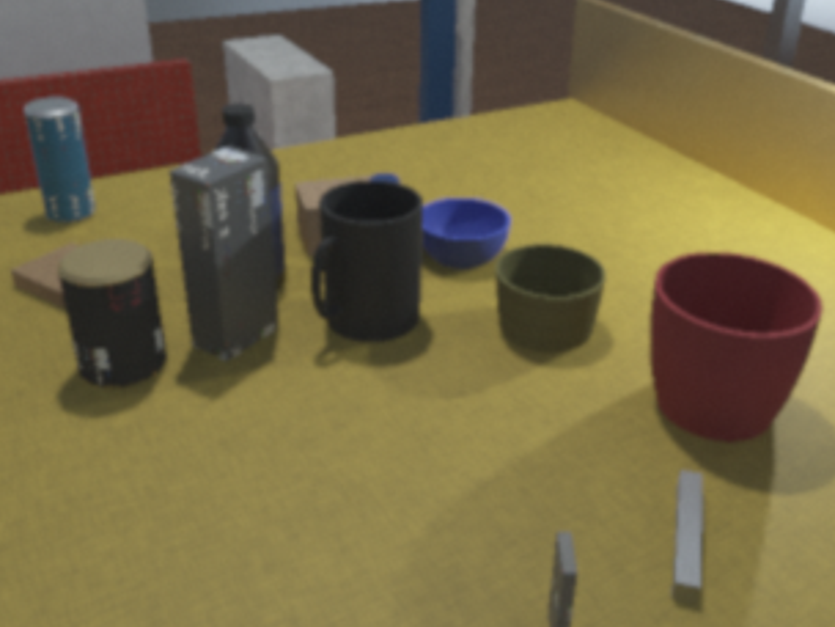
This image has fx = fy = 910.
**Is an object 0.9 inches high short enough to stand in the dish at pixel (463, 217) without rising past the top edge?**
Yes.

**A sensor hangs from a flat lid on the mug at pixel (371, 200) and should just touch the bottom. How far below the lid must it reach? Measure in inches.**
4.8 inches.

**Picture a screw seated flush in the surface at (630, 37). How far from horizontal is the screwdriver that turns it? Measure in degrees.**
0 degrees.

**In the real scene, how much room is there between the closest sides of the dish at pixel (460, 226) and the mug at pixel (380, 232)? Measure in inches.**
2.4 inches.

